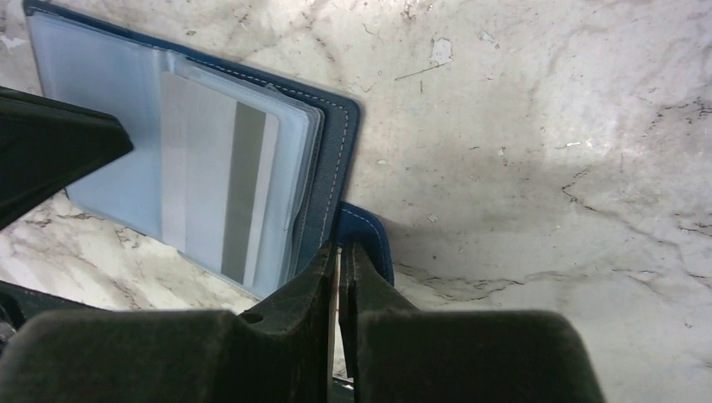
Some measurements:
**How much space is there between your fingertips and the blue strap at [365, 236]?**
Straight-line range from the fingertips to the blue strap at [365, 236]: 1 cm.

